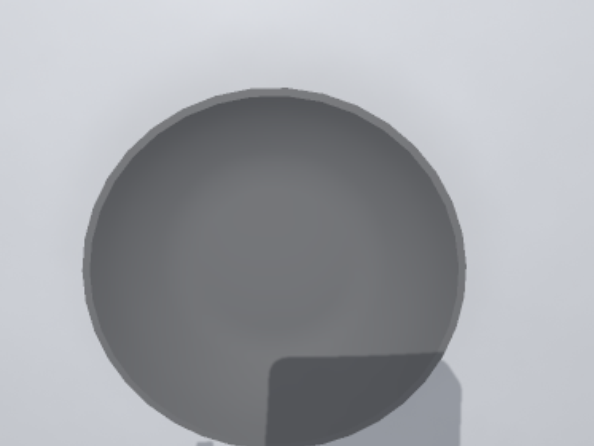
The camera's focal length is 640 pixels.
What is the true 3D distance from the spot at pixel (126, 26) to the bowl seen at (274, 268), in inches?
They're about 4.7 in apart.

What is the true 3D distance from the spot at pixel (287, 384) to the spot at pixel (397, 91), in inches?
They're about 5.4 in apart.

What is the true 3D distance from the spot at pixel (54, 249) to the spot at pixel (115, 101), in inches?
They're about 2.9 in apart.

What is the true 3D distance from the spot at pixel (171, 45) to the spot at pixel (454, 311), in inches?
They're about 6.3 in apart.

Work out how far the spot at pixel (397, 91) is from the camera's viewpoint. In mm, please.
That's 270 mm.

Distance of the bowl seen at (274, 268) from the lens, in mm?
Somewhere near 284 mm.

